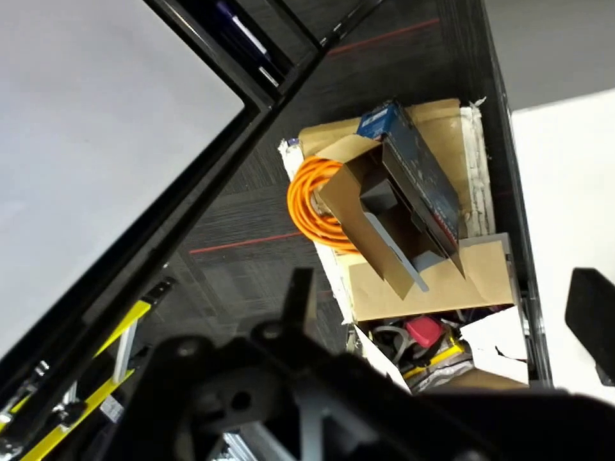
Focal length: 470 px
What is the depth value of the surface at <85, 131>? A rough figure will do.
~56 cm

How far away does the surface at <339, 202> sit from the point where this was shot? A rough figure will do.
~103 cm

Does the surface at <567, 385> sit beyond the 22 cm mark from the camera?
yes

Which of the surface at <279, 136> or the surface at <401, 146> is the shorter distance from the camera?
the surface at <401, 146>

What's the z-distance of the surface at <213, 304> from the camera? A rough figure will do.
~216 cm

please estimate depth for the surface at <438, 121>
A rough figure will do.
~130 cm

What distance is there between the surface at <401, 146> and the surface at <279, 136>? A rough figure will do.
~61 cm

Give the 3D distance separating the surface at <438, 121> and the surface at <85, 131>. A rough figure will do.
~98 cm

